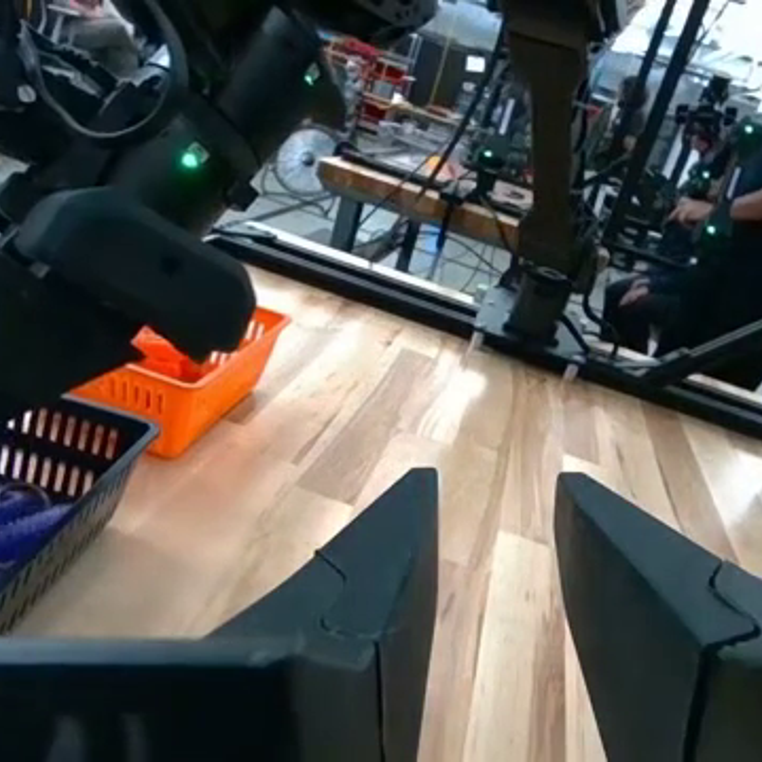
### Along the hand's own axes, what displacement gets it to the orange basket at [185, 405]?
Left 15.6 centimeters, then down 8.2 centimeters, then forward 25.4 centimeters.

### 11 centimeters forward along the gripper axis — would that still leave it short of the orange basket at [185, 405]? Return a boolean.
True

